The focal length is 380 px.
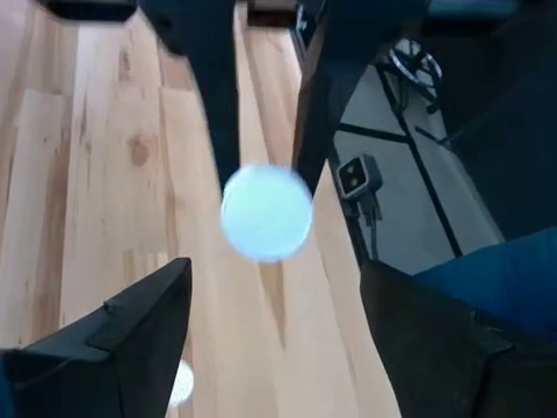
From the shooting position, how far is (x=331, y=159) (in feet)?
1.70

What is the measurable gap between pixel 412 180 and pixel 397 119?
1.510 ft

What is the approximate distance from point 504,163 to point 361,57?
2.33 meters

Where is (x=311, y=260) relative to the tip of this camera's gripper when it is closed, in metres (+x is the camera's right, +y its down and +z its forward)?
(0.035, 0.038, 0.313)

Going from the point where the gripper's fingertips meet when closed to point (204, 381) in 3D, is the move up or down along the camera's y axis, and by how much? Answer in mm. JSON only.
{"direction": "down", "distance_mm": 123}

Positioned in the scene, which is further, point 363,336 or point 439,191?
point 439,191

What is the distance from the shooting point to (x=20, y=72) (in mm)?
350

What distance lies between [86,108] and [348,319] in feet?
1.16

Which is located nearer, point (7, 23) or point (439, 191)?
point (7, 23)

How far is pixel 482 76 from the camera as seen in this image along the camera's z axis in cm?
222.4

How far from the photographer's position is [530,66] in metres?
1.99

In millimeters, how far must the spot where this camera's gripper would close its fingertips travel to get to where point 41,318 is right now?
247

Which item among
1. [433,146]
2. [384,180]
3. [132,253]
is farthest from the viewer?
[433,146]

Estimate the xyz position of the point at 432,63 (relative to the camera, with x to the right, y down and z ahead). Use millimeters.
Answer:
(1012, -963, 2564)

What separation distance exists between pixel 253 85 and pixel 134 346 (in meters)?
0.49

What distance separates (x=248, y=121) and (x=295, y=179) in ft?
1.27

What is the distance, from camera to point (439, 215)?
6.894 ft

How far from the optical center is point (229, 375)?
319 millimetres

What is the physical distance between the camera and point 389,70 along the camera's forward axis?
2.58 meters

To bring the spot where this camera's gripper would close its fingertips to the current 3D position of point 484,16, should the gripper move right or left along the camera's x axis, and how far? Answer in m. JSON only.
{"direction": "right", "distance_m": 0.071}

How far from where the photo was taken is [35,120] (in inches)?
13.22

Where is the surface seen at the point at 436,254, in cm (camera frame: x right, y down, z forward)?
(78.4, 22.9, 192.7)

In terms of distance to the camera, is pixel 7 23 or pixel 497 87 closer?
pixel 7 23

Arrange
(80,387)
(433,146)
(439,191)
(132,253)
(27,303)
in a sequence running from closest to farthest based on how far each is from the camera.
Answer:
(80,387) < (27,303) < (132,253) < (439,191) < (433,146)

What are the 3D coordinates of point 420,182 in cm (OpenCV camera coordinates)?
(78.8, -14.5, 216.0)

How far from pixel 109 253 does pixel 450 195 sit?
7.390 ft

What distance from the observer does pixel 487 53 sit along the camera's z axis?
2194 mm
